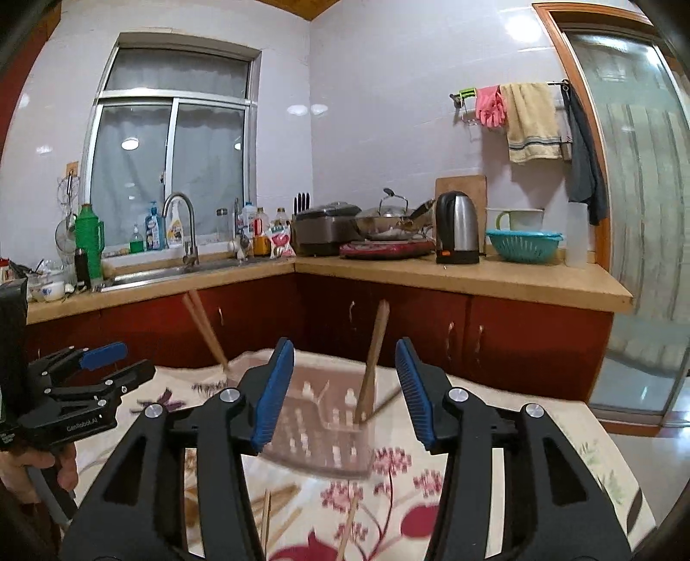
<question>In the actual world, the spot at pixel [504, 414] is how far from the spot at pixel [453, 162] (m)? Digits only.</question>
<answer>1.25</answer>
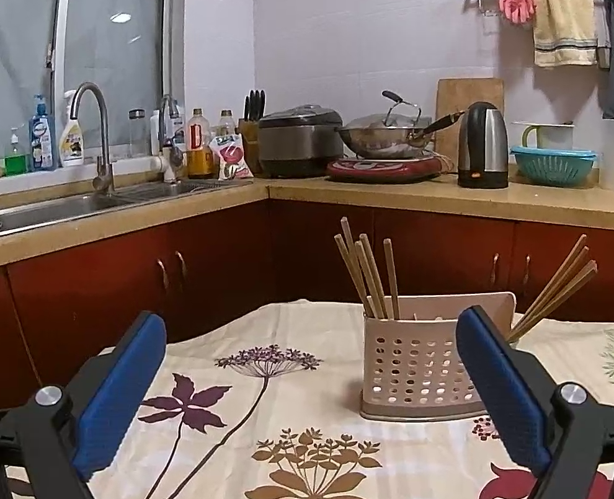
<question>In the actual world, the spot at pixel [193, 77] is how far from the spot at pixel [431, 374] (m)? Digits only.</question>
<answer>1.54</answer>
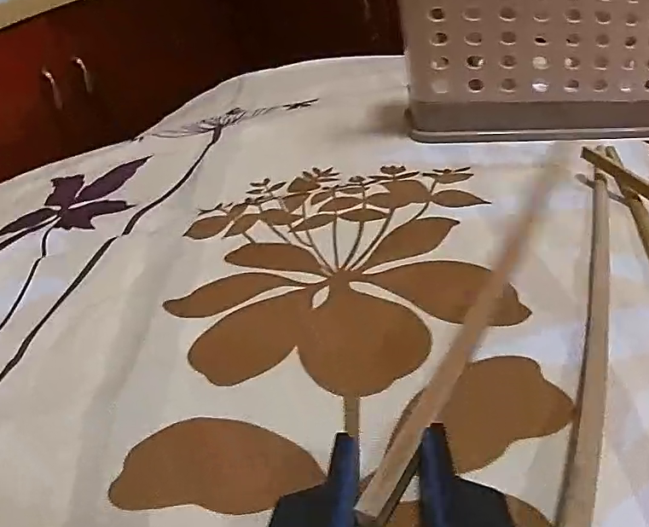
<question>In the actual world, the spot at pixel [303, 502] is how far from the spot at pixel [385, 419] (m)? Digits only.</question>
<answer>0.05</answer>
